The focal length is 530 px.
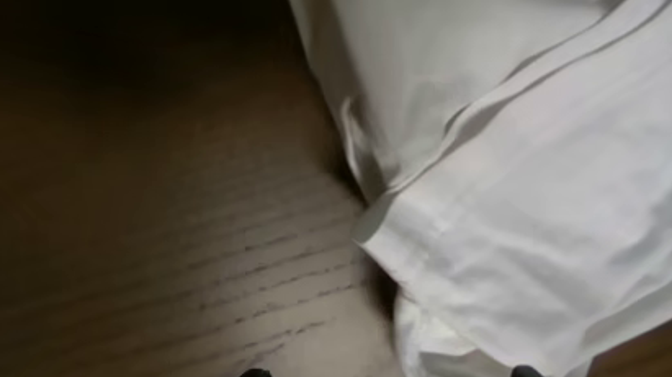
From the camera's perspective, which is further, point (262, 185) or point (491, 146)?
point (262, 185)

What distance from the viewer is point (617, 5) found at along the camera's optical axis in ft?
0.448

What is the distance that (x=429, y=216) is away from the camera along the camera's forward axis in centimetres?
15.5

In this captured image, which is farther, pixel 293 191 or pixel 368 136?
pixel 293 191

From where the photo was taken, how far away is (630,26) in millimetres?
141

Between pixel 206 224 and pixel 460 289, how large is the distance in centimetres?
8.4

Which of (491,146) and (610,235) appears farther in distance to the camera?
(610,235)

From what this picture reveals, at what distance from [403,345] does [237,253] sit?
63 mm

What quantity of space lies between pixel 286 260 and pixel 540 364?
0.320 ft

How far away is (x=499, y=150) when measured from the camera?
0.153 meters

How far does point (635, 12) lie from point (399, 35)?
0.065 metres

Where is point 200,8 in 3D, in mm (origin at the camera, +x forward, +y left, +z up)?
(160, 39, 52)

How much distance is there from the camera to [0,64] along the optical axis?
15.4cm

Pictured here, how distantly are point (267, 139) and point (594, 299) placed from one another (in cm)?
12.9

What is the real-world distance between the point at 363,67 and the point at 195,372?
0.392ft

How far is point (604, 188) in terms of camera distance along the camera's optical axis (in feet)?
0.553

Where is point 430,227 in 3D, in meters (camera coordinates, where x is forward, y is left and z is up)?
(0.156, -0.028, -0.012)

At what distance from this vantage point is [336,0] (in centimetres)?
13.5

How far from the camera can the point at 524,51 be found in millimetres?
138

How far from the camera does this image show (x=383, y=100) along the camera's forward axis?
0.461ft

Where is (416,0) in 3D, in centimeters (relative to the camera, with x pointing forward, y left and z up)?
(13.3, -2.0, 4.7)
